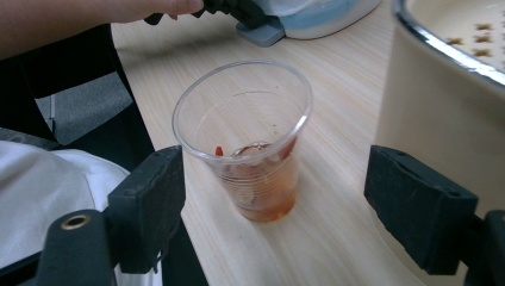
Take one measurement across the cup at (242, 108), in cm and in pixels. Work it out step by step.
Actual size ≈ 7.8 cm
Endpoints: (228, 194), (250, 61)
Size in the image = √((250 − 228)² + (194 − 61)²) = 135 px
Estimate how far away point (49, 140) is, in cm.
36.8
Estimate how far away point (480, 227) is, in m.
0.063
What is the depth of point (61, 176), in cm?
22.2
